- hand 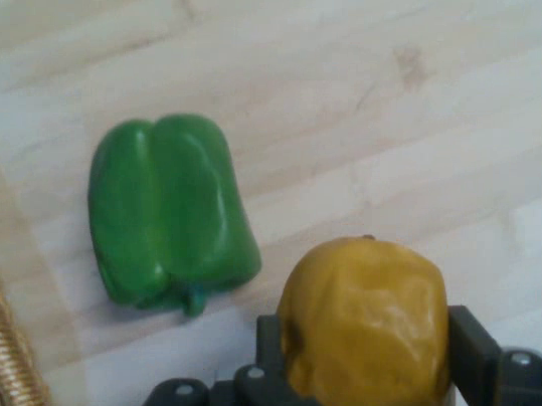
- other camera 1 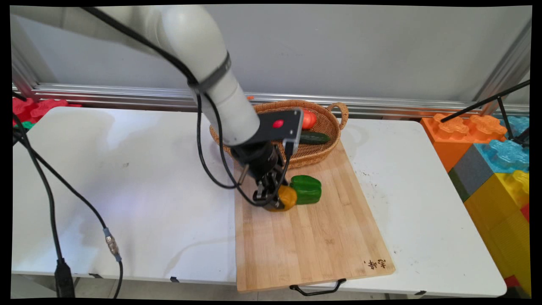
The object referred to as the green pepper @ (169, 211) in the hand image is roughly 89 mm long.
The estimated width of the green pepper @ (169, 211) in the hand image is 62 mm.
